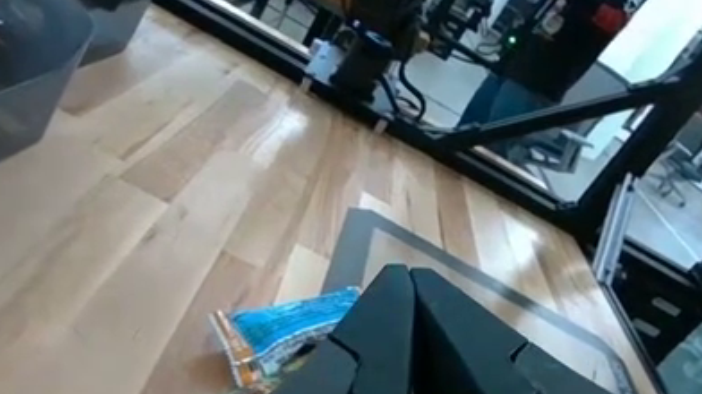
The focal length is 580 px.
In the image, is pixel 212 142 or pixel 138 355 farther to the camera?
pixel 212 142

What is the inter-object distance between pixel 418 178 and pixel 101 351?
48.2cm

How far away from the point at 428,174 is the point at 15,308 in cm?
53.7

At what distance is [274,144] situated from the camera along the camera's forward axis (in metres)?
0.573

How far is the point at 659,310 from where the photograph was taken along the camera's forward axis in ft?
2.992

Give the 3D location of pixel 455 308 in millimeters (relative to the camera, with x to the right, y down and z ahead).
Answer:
(15, 16, 84)

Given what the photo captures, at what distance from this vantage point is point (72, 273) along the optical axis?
30.5cm

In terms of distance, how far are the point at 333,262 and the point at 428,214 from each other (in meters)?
0.205

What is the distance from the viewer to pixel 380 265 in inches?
18.72

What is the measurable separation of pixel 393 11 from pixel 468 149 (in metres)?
0.233

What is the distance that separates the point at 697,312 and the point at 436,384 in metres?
1.004

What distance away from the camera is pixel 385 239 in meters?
0.523

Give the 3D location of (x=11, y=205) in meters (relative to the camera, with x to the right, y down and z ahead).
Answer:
(-0.189, 0.004, 0.325)

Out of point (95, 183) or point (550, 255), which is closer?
point (95, 183)

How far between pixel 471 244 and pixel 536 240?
16.0 centimetres

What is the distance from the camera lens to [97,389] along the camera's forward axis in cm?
25.6

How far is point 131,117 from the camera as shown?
47.5 centimetres

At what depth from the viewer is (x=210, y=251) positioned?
379mm

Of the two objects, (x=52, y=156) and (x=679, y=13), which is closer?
(x=52, y=156)

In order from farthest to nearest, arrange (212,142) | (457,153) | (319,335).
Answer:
(457,153), (212,142), (319,335)

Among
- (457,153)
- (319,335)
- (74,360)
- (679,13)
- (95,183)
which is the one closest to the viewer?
(74,360)

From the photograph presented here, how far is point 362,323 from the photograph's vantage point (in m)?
0.079

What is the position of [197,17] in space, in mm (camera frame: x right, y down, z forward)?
(-199, -235, 758)
